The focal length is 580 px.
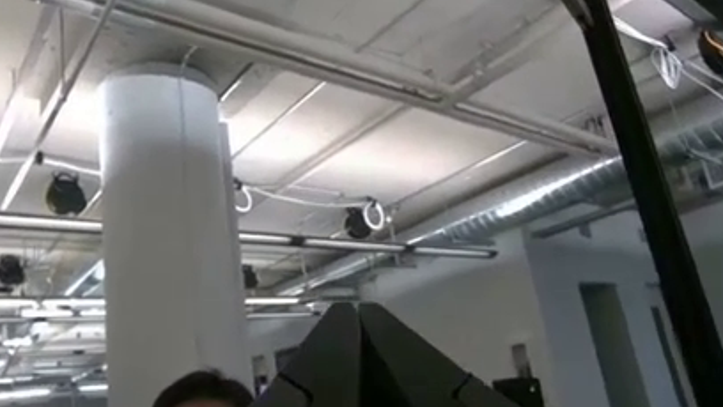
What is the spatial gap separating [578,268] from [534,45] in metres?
3.107

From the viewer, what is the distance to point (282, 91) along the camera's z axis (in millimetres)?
3590

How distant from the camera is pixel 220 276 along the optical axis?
9.561 ft

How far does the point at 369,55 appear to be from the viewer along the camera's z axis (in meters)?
3.260

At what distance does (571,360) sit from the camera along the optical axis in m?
5.420

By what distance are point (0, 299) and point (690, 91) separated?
5916 mm

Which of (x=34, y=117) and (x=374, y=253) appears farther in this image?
(x=374, y=253)

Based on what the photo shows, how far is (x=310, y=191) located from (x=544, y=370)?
2660 mm

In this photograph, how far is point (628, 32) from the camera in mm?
3579

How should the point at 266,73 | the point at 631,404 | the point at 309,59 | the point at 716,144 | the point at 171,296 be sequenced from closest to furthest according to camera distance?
the point at 171,296, the point at 309,59, the point at 266,73, the point at 716,144, the point at 631,404

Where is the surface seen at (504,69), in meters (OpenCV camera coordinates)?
(0.824, -0.781, 3.489)

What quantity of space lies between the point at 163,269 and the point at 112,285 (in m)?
0.310

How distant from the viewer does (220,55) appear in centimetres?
317.5

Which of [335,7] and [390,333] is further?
[335,7]

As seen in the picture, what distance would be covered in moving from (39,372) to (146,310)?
10.998 ft

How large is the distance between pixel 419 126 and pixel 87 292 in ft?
11.593

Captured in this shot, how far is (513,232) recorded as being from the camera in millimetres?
5828

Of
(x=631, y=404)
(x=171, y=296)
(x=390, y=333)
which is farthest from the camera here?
(x=631, y=404)

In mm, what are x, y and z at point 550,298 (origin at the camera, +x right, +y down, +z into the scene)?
(1769, 901, 5587)

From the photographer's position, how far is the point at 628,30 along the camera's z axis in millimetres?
3564

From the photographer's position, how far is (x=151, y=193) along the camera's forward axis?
2.892 metres

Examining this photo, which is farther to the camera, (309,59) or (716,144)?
(716,144)

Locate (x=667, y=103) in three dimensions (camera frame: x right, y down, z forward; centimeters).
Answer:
(218.9, -71.7, 437.0)
